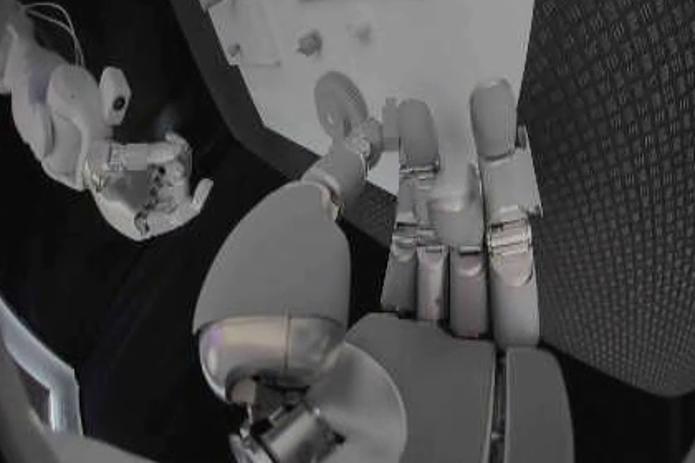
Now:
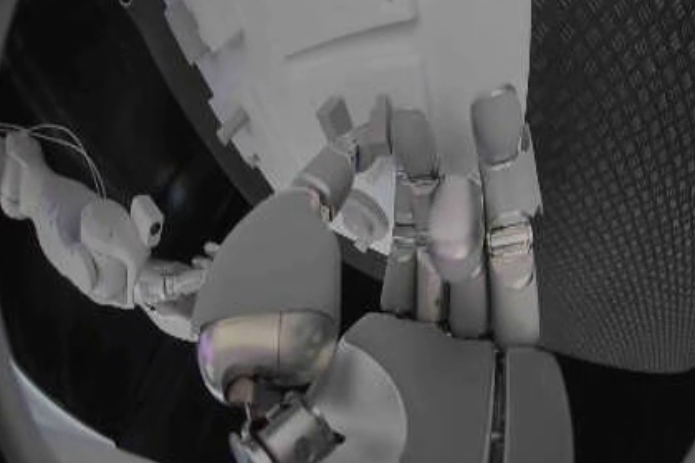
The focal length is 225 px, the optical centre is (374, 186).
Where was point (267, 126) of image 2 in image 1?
[252, 0]
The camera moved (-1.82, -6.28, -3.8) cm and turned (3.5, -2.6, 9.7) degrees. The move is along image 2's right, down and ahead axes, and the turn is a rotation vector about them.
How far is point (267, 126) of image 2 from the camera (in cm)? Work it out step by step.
In image 1: (252, 0)
Lens distortion: too large to triangulate
Depth by eye ≈ 22.7 cm
